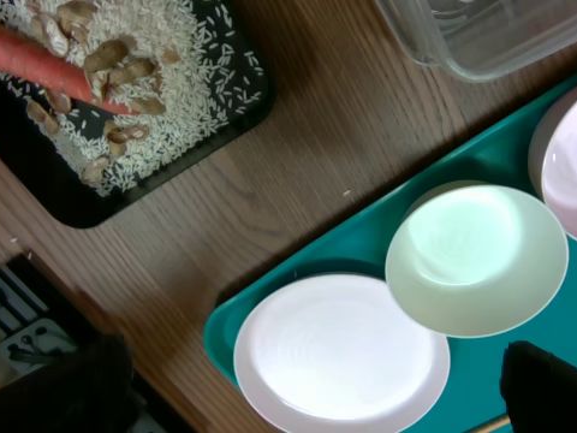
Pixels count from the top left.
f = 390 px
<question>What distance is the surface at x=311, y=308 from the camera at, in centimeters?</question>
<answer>Somewhere near 33.7 centimeters.</answer>
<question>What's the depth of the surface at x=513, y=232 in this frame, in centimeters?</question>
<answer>Close to 28.1 centimeters.</answer>
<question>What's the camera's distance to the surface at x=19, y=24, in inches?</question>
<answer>That's 10.7 inches.</answer>
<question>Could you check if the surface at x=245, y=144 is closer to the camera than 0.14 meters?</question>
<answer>no</answer>
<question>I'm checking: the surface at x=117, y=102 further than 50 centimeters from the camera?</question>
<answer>no</answer>
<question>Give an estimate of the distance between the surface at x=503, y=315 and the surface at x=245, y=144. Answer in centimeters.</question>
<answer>Roughly 23.0 centimeters.</answer>
